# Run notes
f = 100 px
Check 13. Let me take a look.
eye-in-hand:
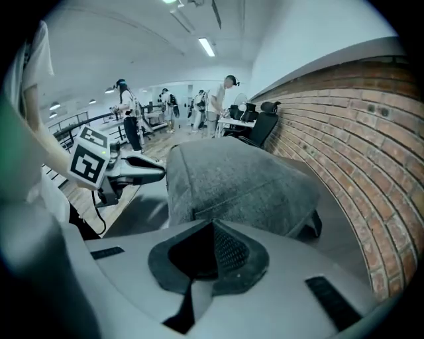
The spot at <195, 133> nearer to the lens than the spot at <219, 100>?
No.
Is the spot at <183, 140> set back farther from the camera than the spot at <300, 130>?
Yes.
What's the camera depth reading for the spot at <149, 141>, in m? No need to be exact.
Approximately 2.5 m.
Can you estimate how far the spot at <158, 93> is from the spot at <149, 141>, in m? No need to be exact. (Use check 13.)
Approximately 3.3 m.
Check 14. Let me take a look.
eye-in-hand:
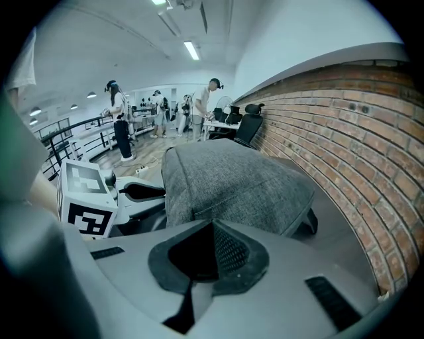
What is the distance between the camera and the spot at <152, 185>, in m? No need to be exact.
Approximately 0.2 m.
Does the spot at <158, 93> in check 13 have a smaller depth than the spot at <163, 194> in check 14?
No.
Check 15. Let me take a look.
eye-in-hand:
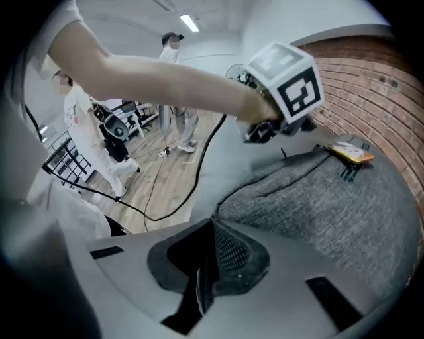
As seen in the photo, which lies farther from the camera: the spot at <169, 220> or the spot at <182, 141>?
The spot at <182, 141>.
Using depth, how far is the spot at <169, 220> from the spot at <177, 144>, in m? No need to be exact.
Approximately 1.4 m.
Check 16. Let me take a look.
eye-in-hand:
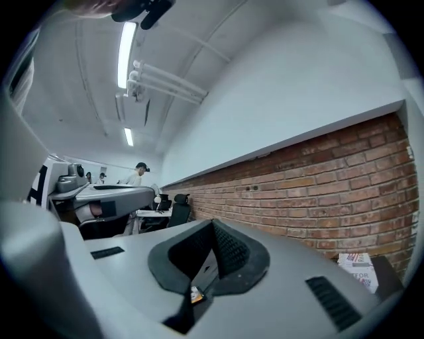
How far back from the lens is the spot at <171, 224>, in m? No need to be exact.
Approximately 1.4 m.
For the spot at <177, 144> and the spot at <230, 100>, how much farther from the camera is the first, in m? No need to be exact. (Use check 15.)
Approximately 1.7 m.
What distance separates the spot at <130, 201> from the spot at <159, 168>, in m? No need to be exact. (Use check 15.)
Approximately 0.6 m.
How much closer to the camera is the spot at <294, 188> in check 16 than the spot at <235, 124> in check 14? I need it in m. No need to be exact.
1.5 m.
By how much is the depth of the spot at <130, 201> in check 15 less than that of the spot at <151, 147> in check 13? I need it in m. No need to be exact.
1.2 m.
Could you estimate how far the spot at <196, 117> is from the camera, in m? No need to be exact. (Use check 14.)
Approximately 1.7 m.
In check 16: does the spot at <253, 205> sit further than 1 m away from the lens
No.
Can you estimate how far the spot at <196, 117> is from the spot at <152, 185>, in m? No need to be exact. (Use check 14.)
Approximately 1.8 m.
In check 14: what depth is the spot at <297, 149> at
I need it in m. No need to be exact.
Approximately 0.6 m.
